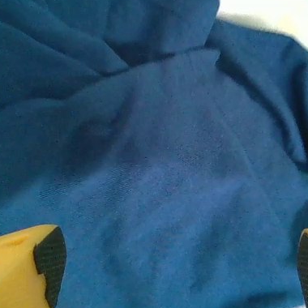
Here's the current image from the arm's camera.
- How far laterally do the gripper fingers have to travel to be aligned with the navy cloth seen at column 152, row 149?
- Left by 1.5 cm.
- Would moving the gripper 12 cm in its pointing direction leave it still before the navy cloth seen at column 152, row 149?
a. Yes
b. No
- b
